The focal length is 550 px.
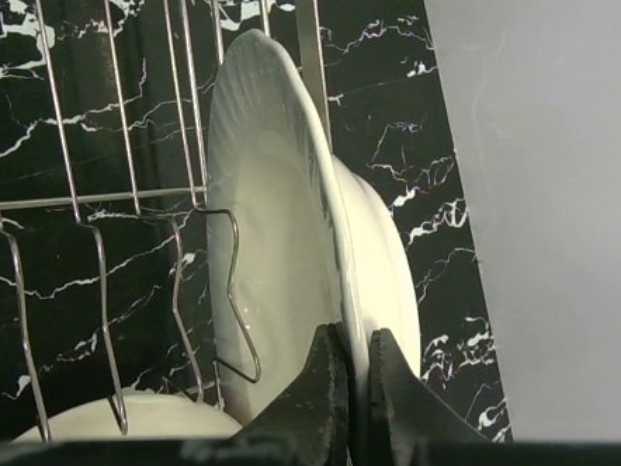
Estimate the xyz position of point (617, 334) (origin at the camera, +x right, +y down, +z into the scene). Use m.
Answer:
(0.267, 0.088, 0.448)

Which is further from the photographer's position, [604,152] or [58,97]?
[604,152]

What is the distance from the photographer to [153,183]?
0.321 m

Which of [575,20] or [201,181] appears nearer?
[201,181]

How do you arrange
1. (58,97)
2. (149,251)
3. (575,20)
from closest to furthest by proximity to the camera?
(58,97), (149,251), (575,20)

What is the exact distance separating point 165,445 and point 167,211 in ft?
0.986

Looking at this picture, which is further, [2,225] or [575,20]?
[575,20]

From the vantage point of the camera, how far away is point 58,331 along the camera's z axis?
28.7 centimetres

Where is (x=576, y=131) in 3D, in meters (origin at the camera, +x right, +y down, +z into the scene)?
(0.209, -0.081, 0.418)

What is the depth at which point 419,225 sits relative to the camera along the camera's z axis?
18.60 inches

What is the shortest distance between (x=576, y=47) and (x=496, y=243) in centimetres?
18.7

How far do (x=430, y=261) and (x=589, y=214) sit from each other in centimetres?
13.8

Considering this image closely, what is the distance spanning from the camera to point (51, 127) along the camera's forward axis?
0.287 metres

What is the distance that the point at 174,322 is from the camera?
12.88 inches

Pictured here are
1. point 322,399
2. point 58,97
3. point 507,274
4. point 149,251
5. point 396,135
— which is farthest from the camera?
point 507,274

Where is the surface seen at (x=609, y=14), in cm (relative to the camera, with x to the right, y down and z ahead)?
(21.0, -15.4, 37.4)

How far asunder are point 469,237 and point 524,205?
0.066 metres

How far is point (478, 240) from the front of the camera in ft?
1.714

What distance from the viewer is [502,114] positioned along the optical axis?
0.460 m

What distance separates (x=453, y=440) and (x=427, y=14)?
0.469m

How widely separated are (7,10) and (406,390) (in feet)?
0.899

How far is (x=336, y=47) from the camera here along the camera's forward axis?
410 millimetres

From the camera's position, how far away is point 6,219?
10.78 inches
